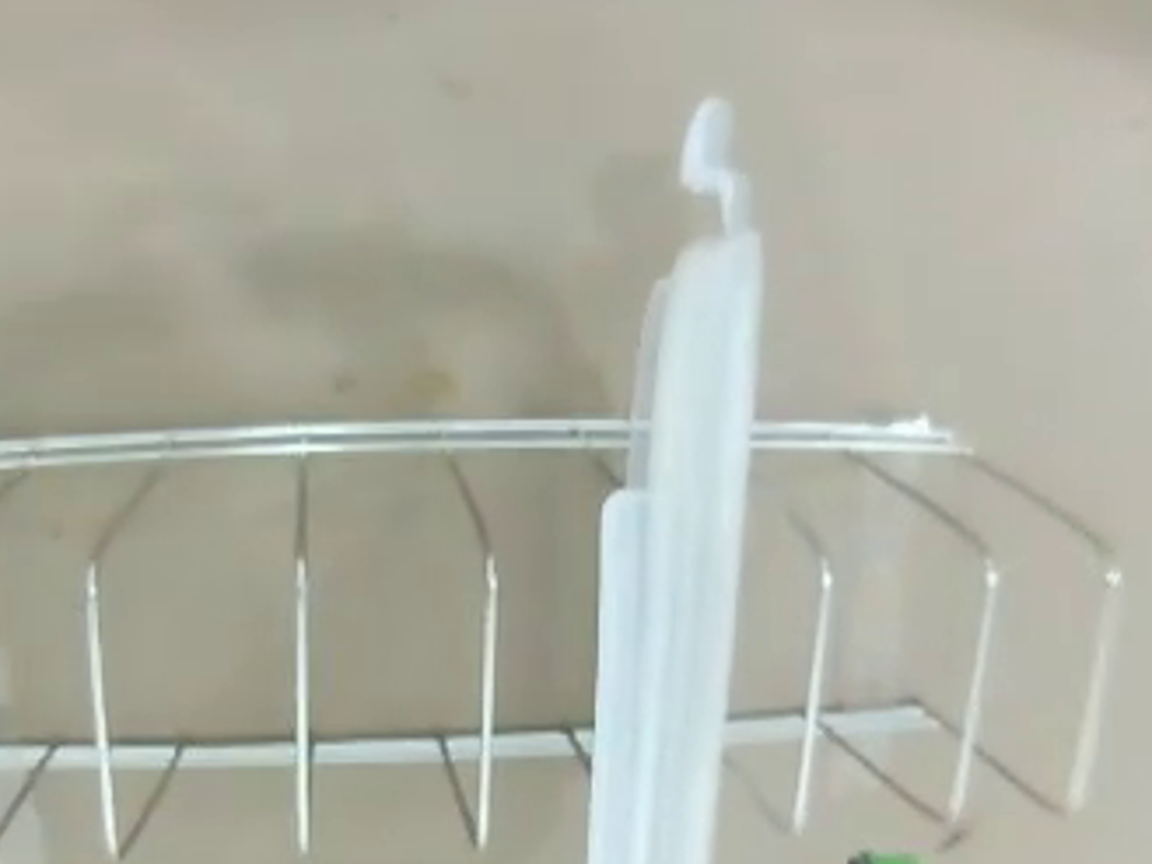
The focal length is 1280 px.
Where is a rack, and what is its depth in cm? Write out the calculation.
Pixel: (817, 725)
Endpoints: (198, 427), (208, 773)
Apparent span = √((208 - 198)² + (773 - 427)²) = 346 px
Real span ≈ 9.9 cm
Depth = focal length · real span / apparent span = 1280 · 9.9 / 346 = 36.6 cm
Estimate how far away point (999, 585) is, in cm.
37.0
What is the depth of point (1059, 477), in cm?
36.1
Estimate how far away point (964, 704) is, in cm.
38.1
